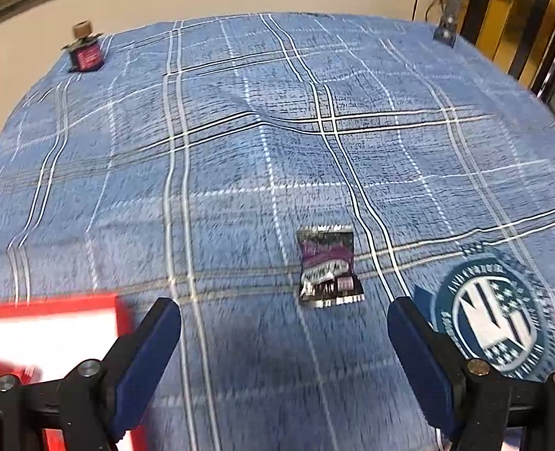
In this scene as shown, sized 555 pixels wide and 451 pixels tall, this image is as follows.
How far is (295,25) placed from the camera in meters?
0.435

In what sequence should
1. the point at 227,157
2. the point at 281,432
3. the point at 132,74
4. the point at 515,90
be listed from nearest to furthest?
the point at 281,432 < the point at 227,157 < the point at 132,74 < the point at 515,90

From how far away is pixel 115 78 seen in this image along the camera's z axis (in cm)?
34.1

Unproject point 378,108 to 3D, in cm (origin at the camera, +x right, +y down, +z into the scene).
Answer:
(11.0, -12.7, 32.4)

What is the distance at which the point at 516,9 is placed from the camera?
2.906 feet

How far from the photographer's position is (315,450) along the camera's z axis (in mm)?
163

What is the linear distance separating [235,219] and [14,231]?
0.721 feet

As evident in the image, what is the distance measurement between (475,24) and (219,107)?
59.18 inches

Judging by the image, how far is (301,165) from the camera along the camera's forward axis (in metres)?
0.279

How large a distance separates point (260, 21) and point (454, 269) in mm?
457

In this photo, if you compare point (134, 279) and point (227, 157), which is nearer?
point (134, 279)

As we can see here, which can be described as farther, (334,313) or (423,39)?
(423,39)

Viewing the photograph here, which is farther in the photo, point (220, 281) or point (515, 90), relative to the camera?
point (515, 90)

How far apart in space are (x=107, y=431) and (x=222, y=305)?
161 mm

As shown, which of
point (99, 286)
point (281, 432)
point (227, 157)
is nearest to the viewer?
point (281, 432)

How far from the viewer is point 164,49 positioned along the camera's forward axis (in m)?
0.416

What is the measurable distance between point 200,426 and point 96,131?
309 millimetres

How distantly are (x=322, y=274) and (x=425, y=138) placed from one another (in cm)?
21.1

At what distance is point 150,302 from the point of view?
0.215 meters

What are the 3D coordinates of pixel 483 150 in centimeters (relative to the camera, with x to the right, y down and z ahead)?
(24.6, -8.8, 32.1)

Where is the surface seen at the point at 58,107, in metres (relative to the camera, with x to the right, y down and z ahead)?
(-0.284, -0.149, 0.326)

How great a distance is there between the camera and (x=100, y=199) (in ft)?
0.832

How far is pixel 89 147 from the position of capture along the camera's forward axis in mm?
300
